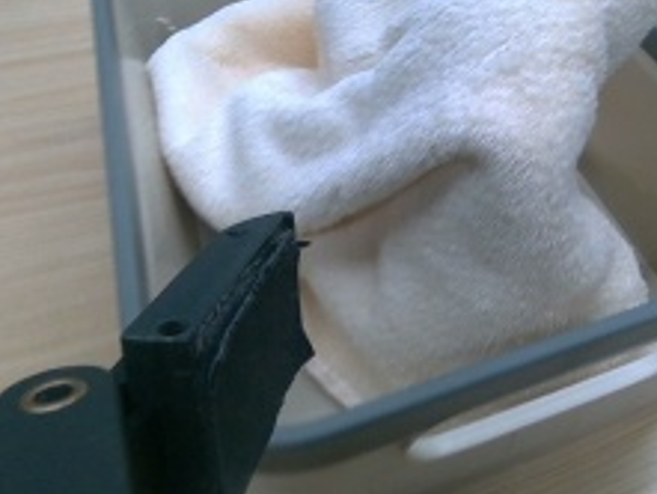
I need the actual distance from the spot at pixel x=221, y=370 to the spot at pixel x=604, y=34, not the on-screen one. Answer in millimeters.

130 mm

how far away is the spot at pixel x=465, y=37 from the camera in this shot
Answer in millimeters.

152 mm

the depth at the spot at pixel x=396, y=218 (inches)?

7.0 in

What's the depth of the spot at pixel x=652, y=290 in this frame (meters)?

0.247 m

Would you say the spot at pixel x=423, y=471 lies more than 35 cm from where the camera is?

no

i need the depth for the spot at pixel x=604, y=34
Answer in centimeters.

15.0 cm

